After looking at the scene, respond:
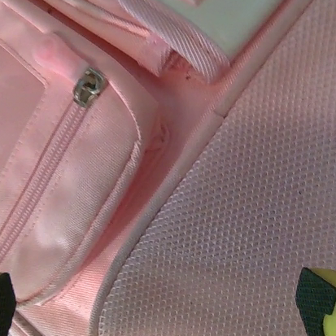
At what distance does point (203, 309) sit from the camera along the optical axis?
10.2cm

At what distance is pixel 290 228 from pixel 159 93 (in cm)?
6.8

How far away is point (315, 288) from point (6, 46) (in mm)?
156

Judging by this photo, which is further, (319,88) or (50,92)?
(50,92)

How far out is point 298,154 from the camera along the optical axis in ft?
0.326

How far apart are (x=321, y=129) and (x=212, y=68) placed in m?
0.042

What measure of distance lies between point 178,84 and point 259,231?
0.201 ft

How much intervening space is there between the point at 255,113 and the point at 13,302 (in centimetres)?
9.5

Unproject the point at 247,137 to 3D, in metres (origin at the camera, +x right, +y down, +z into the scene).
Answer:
(0.026, -0.010, 0.104)

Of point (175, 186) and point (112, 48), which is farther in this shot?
point (112, 48)

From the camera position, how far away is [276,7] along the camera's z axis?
112 mm

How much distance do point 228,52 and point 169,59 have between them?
22mm

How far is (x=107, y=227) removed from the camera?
11.8 cm

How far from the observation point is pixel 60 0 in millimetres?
138

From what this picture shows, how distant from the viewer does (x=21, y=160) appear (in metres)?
0.134

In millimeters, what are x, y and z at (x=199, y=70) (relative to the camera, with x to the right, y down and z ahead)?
(11, -35, 115)

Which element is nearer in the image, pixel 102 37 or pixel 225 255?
pixel 225 255

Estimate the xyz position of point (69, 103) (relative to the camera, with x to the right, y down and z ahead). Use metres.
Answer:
(-0.039, -0.025, 0.123)

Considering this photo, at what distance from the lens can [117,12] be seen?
4.92 inches

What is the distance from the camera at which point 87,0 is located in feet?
0.435

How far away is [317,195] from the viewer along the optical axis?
9.8 cm
